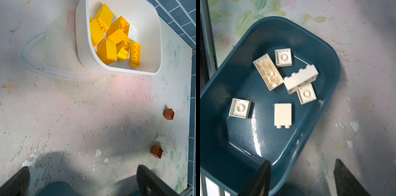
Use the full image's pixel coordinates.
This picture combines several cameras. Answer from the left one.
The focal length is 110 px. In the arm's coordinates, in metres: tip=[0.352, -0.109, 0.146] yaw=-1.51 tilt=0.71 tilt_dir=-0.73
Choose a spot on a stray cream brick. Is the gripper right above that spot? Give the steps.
Stray cream brick: pixel (160, 141)
Going straight down, the gripper lands at: (44, 136)
Error right in the picture ~ 0.401 m
Error up in the picture ~ -0.062 m
Picture right, in the arm's axes = (cos(yaw), sin(yaw)) = (cos(-1.51), sin(-1.51)) = (0.061, -0.998)
Picture up, in the arm's axes = (-sin(yaw), cos(yaw)) = (0.998, 0.061)
Move = error right * picture right + error up * picture up = 0.401 * (0.061, -0.998) + (-0.062) * (0.998, 0.061) = (-0.037, -0.404) m
Goal = tip + move = (0.352, -0.109) + (-0.037, -0.404) = (0.315, -0.513) m
Distance to move = sqrt((-0.037)**2 + (-0.404)**2) = 0.406 m
Lined up (within 0.02 m)? 0.406 >= 0.02, so no
